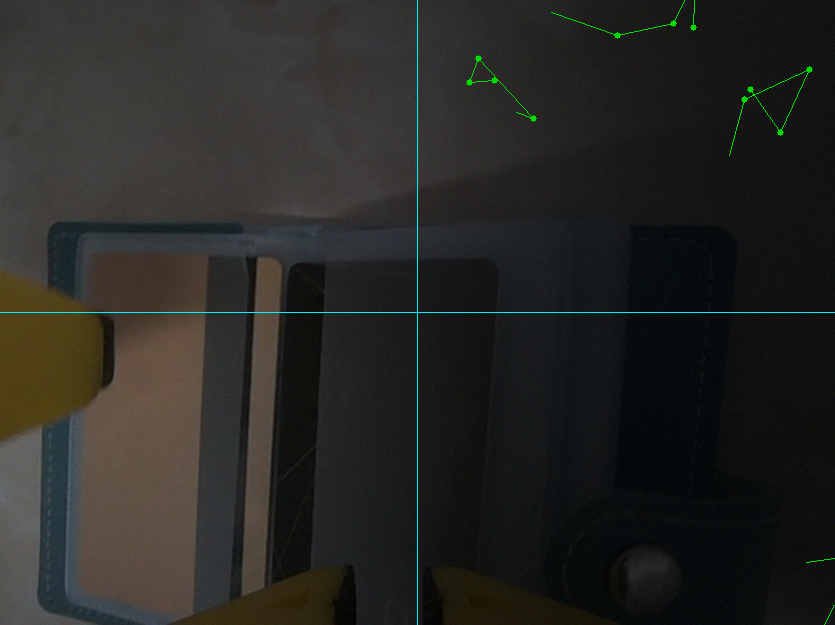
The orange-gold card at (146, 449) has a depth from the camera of 0.151m.
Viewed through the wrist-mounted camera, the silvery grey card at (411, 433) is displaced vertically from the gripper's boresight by 0.012m up.
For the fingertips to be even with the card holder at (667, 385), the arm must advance 0.028m.
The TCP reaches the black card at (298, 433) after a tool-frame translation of 0.019m to the left, 0.001m up and 0.043m forward.
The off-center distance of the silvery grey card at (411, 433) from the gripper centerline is 0.004m to the right.
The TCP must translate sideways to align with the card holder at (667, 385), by 0.048m to the right.
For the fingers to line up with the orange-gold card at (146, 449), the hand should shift 0.058m to the left.
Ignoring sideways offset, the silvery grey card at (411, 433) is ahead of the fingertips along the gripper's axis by 0.026m.
